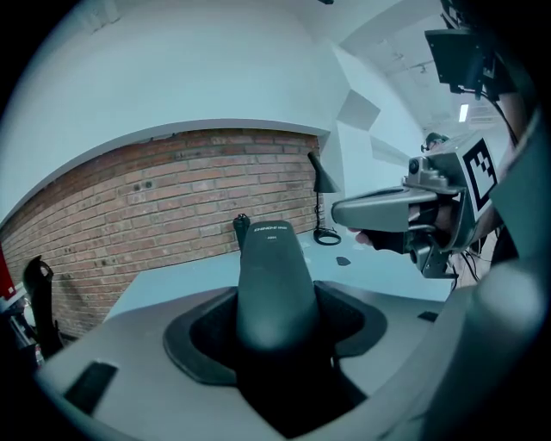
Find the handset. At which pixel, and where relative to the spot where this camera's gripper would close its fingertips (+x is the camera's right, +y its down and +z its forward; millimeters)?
(271, 281), offset (-10, -6, -16)

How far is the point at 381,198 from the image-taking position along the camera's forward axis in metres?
0.10

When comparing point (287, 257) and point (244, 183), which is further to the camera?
point (244, 183)

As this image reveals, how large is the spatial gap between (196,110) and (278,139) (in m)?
0.47

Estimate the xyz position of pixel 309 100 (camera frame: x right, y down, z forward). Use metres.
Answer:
(0.211, -0.725, 0.610)

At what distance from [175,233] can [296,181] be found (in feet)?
2.51

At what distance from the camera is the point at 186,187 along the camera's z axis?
0.56 metres

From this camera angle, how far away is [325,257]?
53.2cm

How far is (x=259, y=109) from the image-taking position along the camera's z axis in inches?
20.28

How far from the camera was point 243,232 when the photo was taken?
621 millimetres

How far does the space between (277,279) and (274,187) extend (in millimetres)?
702

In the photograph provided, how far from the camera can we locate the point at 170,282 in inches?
17.24

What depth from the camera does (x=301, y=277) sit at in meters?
0.10

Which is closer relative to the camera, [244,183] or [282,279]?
[282,279]

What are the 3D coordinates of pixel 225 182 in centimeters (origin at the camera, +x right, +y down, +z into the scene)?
(-25.8, -19.5, 63.9)

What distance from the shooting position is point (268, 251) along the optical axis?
111mm

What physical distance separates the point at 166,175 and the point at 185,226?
0.912ft

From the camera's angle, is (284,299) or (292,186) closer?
(284,299)
